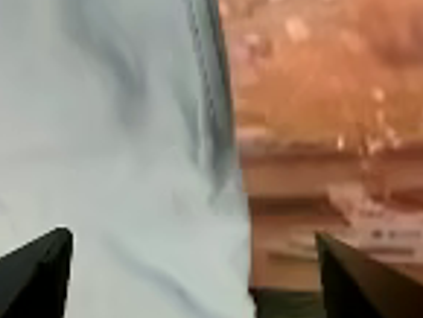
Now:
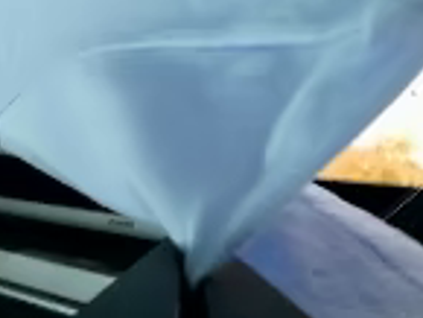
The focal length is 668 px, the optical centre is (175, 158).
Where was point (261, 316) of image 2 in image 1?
on the gripper
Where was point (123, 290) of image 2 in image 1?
on the gripper
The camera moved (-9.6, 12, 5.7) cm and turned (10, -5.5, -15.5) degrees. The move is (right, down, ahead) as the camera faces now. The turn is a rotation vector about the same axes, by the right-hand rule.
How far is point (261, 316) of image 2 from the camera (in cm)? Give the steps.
In image 1: it moves with the camera, so can't triangulate
Depth ~ 14.0 cm
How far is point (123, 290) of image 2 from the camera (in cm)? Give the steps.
In image 1: it moves with the camera, so can't triangulate
Depth ~ 15.4 cm
